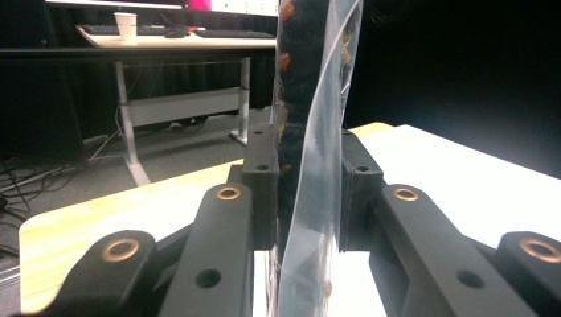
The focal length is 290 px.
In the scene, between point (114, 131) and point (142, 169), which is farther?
point (114, 131)

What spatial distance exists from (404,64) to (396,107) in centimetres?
21.1

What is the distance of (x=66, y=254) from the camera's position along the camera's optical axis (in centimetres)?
32.5

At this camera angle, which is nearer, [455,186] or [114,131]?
[455,186]

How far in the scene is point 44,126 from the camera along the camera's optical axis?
1374mm

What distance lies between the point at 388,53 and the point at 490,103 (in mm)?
557

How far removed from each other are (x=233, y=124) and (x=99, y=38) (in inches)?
53.22

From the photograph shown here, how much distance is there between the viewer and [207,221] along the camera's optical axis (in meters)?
0.066

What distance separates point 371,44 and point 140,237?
1.680 m

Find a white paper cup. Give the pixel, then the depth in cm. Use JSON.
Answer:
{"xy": [125, 25], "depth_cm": 109.1}

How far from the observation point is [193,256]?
56mm

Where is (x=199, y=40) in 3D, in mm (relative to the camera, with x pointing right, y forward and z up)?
(-371, 1303, 540)

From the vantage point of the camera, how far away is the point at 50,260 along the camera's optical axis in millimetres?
315

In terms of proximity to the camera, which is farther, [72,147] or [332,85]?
[72,147]

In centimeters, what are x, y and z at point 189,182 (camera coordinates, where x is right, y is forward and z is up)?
(-13.9, 44.0, -3.7)

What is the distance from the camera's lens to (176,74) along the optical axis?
2.011 m

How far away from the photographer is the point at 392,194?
2.99 inches

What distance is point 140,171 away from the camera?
1.609 meters

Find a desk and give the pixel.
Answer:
(179, 41)
